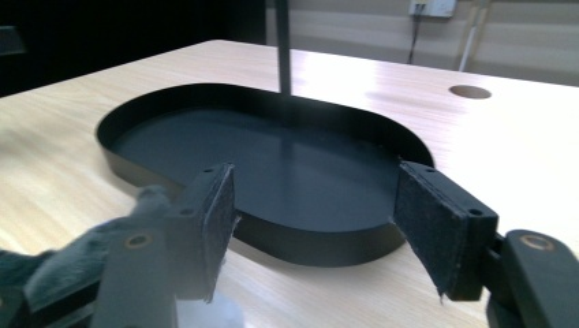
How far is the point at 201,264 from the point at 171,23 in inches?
50.22

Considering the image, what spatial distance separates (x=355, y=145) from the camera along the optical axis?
0.884 ft

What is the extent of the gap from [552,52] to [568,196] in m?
1.176

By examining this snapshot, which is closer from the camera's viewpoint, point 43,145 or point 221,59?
point 43,145

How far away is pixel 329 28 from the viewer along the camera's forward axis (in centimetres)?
145.3

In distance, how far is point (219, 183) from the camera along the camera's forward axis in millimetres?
85

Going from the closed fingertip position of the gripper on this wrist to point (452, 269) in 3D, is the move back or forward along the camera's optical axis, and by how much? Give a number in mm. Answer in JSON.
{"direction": "back", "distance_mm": 42}

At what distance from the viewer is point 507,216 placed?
19.8 centimetres

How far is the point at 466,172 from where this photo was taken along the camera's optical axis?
0.789 ft

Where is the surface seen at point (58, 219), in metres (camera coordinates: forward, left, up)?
(0.206, 0.162, -0.038)

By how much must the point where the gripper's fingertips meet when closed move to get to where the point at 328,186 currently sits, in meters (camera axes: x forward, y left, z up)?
(0.112, -0.021, -0.008)

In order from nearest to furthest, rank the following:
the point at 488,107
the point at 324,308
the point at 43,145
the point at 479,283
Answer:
1. the point at 479,283
2. the point at 324,308
3. the point at 43,145
4. the point at 488,107

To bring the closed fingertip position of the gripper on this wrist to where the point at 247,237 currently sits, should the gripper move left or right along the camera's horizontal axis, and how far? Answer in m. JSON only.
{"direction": "left", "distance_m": 0.033}

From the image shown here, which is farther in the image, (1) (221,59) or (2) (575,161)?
(1) (221,59)

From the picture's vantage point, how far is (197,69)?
19.51 inches

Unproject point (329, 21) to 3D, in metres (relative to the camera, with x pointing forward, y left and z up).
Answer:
(1.436, -0.202, 0.698)

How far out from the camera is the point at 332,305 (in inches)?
5.91

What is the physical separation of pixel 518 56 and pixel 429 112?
109.9 cm

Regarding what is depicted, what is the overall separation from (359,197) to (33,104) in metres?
0.430

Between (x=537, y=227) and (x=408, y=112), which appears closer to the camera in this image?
(x=537, y=227)

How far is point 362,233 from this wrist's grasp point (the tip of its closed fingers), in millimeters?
55

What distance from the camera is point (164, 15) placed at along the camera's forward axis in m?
1.097

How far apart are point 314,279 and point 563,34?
4.416 ft

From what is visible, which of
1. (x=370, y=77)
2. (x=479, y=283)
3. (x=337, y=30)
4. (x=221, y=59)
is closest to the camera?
(x=479, y=283)

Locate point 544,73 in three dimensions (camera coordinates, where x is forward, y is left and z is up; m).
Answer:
(1.077, -0.937, 0.335)

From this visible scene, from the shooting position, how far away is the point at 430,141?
28.2 centimetres

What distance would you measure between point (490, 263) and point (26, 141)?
0.394m
